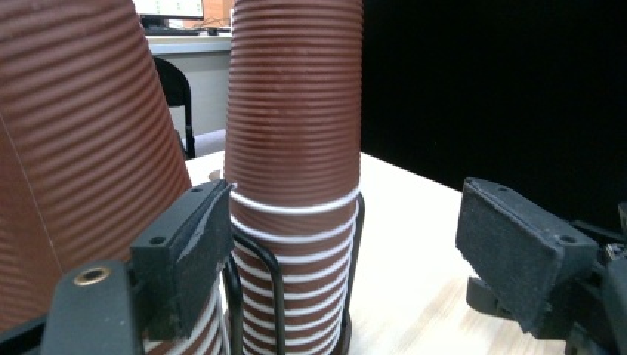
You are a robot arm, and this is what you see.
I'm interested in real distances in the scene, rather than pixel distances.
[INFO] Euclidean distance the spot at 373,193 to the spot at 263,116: 35.2 cm.
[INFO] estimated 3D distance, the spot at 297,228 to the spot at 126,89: 10.7 cm.
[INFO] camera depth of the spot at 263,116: 15.7 cm.
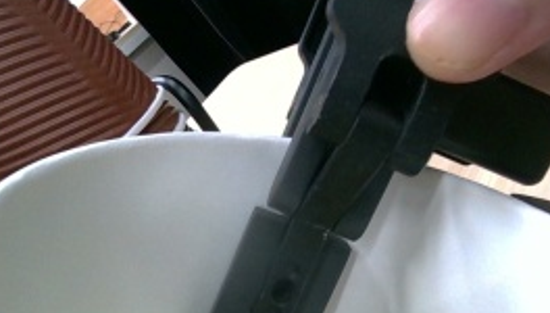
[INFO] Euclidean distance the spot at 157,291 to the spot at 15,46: 11.3 cm.
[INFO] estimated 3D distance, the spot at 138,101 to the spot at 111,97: 1.2 cm.
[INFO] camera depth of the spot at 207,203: 9.3 cm.
